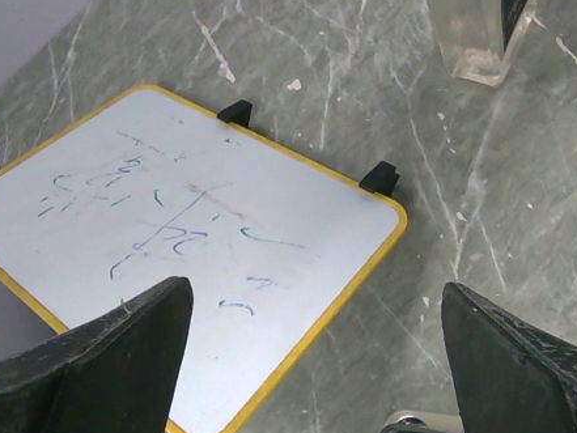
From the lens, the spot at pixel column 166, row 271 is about 34.6 cm away.
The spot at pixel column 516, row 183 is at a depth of 36.2 cm.
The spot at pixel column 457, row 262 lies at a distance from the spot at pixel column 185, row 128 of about 25.0 cm.
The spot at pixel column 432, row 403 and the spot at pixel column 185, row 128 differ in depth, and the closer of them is the spot at pixel column 432, row 403.
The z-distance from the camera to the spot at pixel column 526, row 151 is 36.4 cm.
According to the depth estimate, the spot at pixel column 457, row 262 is 36.7 cm from the camera.
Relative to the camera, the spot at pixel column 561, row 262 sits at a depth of 33.8 cm.
